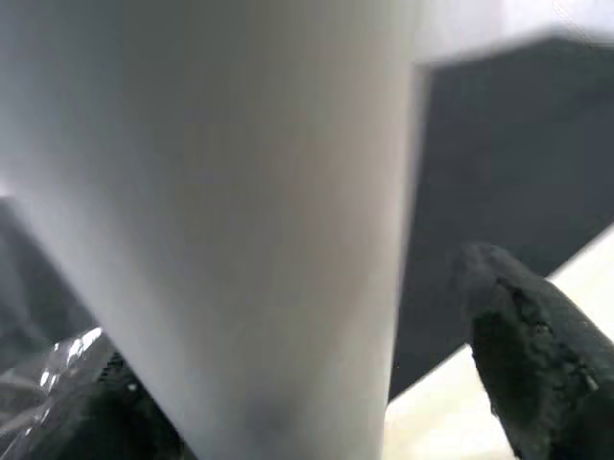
What depth would a depth sensor at the camera report for the point at (x=345, y=293)? Answer: The point at (x=345, y=293) sits about 2.4 in away.
Is the point at (x=510, y=400) set back farther from the camera than the point at (x=84, y=161)? Reply YES or NO. Answer: YES.
Quick one: depth of the point at (x=474, y=259)? Answer: That's 3.3 in.
